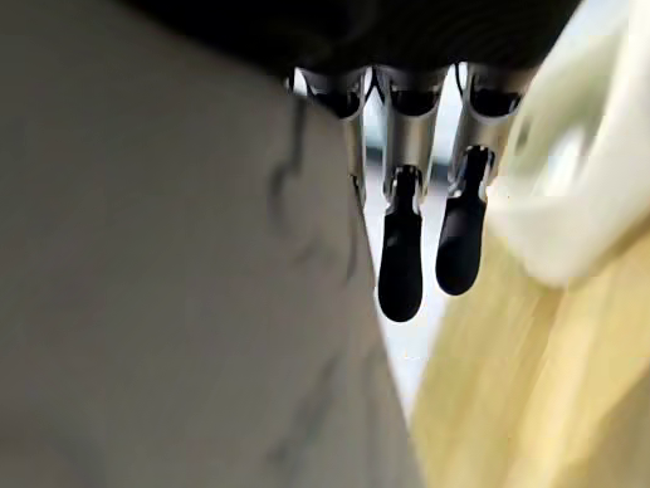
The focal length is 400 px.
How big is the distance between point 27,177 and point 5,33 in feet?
0.07

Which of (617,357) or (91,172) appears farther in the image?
(617,357)

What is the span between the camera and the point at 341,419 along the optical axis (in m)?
0.11

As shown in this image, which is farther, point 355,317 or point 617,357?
point 617,357

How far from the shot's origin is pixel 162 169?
0.236 ft

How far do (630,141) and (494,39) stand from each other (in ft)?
0.49

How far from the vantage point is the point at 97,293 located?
7.5 cm

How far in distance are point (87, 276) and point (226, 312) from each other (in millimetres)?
26

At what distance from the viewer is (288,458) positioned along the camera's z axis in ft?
0.32

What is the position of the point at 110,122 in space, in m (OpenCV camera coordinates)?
(-0.035, -0.020, 0.066)

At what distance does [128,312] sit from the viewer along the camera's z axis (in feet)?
0.26

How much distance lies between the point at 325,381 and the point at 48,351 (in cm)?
5.6

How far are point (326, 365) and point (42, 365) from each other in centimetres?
5.5

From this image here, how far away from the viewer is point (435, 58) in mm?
69

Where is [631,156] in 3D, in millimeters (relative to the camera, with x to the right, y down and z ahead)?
(135, -38, 175)

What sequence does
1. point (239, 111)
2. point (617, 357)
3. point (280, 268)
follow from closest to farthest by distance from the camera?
1. point (239, 111)
2. point (280, 268)
3. point (617, 357)

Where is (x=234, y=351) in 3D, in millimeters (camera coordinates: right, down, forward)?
(-16, 19, 69)

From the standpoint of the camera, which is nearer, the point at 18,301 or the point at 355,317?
the point at 18,301

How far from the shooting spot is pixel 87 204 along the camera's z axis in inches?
2.82

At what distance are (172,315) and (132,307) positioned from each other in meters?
0.01

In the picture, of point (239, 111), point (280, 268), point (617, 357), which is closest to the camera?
point (239, 111)

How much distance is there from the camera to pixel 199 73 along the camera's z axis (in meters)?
0.06

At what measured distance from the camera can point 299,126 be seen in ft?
0.25
